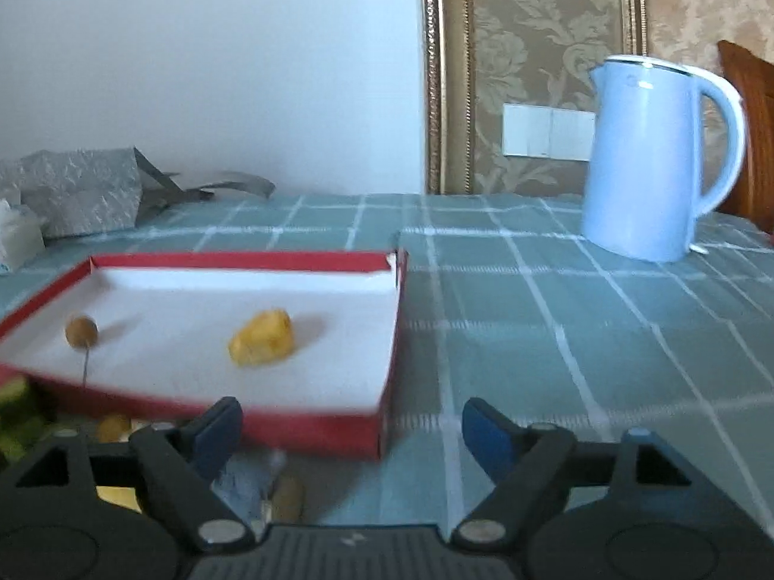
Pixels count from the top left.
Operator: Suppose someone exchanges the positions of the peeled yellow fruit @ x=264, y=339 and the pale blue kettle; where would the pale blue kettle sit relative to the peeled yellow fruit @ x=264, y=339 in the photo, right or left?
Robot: left
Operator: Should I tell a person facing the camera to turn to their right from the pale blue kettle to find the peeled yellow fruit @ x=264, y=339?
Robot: yes
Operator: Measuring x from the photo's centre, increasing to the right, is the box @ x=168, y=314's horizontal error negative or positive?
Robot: negative
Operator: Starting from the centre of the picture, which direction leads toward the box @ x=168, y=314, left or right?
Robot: left
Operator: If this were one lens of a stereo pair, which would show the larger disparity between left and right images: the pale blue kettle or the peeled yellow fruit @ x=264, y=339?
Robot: the peeled yellow fruit
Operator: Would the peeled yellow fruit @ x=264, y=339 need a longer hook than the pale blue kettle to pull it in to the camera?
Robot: no
